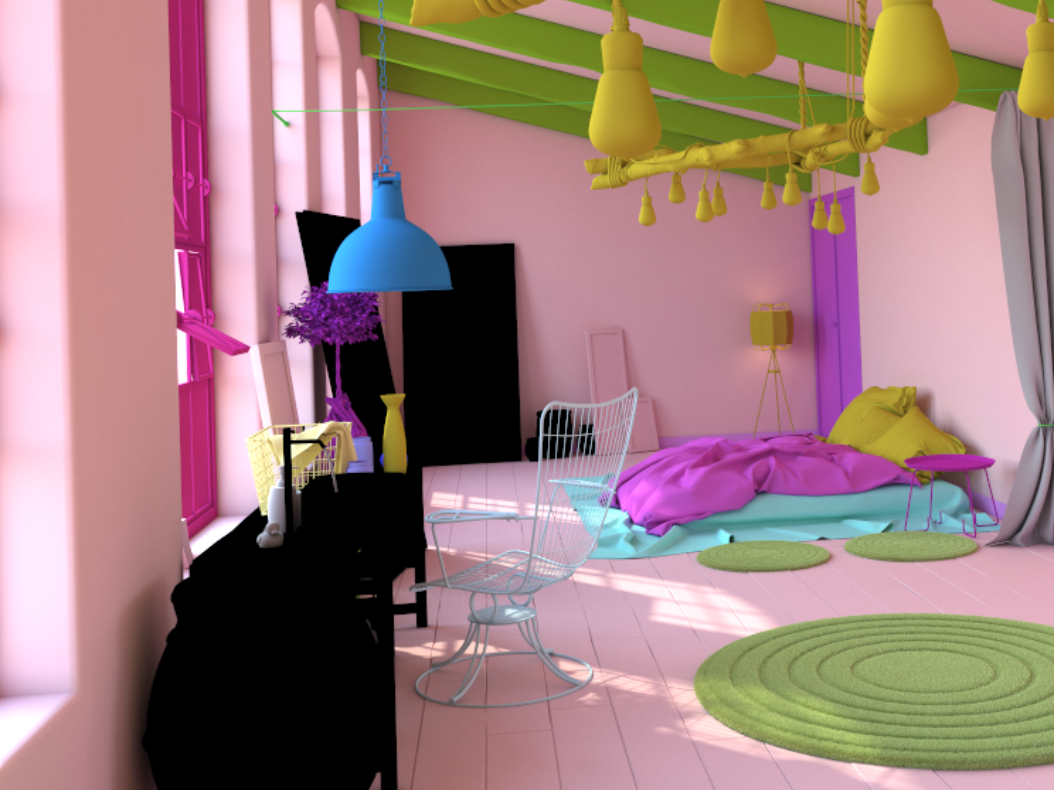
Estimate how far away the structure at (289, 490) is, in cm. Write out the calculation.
Edge pixels: (289, 428), (290, 535)
Physical size ≈ 39.2 cm
Size in pixels = √((290 - 289)² + (535 - 428)²) = 107 px
Focal length ≈ 1260 px
Distance from the camera = focal length · physical size / size in pixels = 1260 · 39.2 / 107 = 461.6 cm
